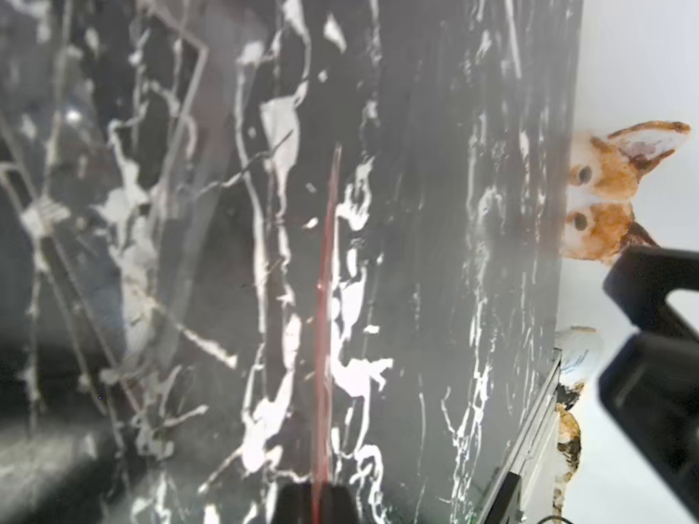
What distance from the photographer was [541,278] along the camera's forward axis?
421mm

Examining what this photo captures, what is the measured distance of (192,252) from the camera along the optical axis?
99 millimetres

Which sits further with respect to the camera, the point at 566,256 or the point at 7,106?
the point at 566,256

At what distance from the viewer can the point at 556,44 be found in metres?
0.36

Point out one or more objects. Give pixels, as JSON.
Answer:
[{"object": "reddish see-through ruler", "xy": [324, 308]}]

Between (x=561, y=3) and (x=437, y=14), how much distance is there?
239 millimetres

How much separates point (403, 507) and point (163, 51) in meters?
0.20

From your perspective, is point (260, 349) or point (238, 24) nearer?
point (238, 24)

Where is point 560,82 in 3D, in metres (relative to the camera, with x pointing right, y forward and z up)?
(0.172, 0.393, 0.139)

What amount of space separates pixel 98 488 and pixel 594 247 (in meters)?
0.55

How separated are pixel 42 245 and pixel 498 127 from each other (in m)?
0.25

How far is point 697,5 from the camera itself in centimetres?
43.3

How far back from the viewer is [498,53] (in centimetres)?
25.1

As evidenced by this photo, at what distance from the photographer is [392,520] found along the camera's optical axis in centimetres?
21.1

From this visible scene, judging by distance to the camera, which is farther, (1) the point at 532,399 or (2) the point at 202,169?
(1) the point at 532,399

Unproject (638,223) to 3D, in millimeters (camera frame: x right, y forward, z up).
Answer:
(298, 506, 39)

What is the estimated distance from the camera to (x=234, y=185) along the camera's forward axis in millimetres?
107

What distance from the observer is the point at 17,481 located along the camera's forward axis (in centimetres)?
7.5
